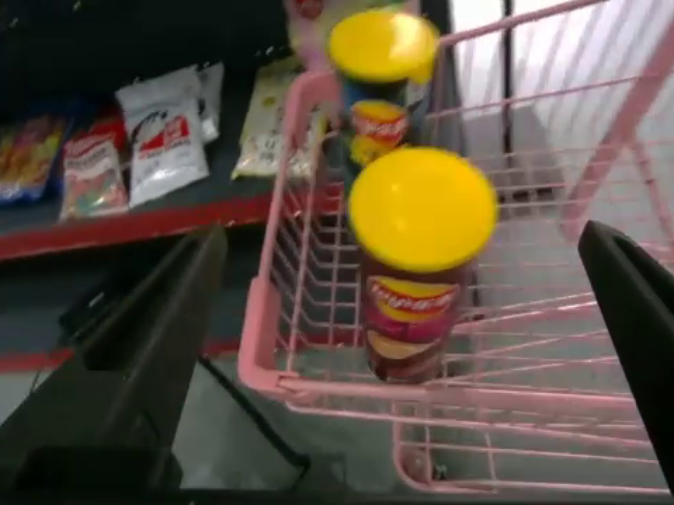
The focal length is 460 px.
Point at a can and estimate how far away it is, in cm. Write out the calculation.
Pixel: (384, 39)
Opposite edges: (342, 95), (428, 82)
Apparent size = sqrt((428 - 342)^2 + (95 - 82)^2) = 87 px
Physical size: about 5.7 cm
Distance = focal length * physical size / apparent size = 460 * 5.7 / 87 = 30.1 cm
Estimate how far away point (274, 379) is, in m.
0.277
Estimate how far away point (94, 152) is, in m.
0.730
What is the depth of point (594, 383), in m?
0.851
